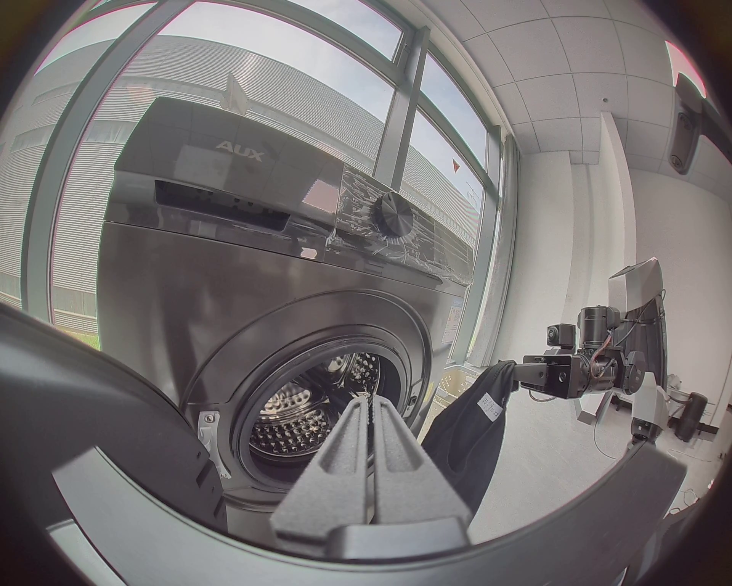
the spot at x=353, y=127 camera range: 882 mm
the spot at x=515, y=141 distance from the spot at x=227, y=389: 3233 mm
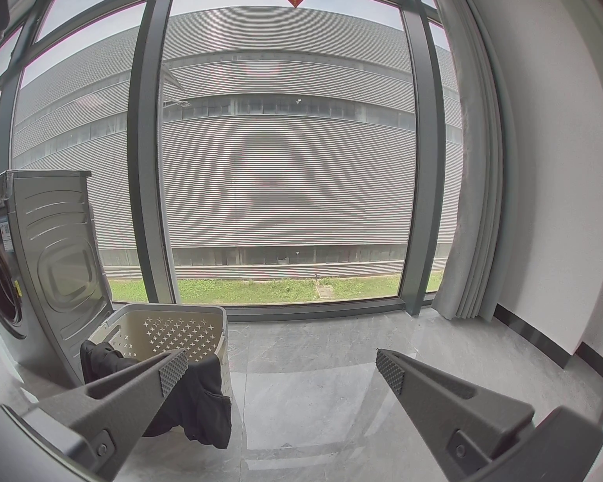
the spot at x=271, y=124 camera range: 911 mm
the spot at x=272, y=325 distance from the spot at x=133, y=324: 695 mm
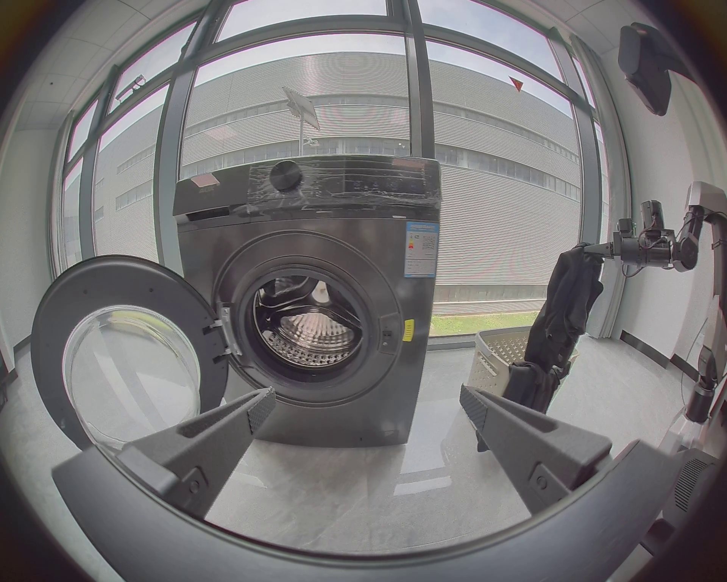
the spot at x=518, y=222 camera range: 1012 mm
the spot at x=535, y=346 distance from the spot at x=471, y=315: 781 mm
